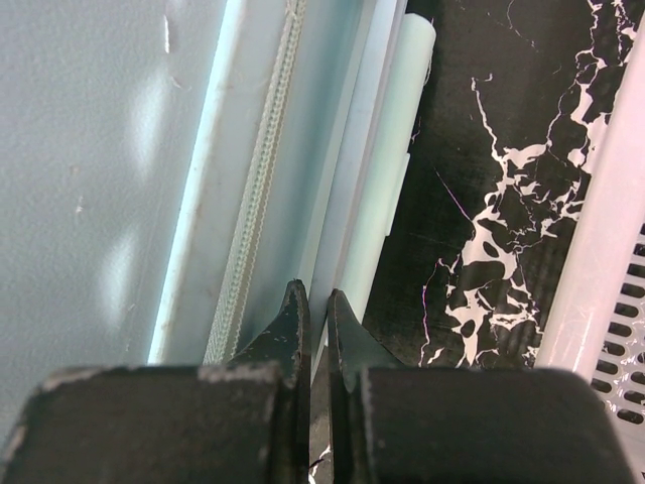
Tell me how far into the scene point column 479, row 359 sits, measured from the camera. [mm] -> It's about 207 millimetres away.
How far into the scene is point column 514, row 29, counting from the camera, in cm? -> 19.6 centimetres from the camera.
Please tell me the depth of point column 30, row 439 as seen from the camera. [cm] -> Around 3.0 centimetres.
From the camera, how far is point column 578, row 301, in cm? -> The camera is 18.6 centimetres from point column 578, row 301.
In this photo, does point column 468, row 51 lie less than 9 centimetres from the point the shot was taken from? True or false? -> false
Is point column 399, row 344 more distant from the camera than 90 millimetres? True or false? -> true
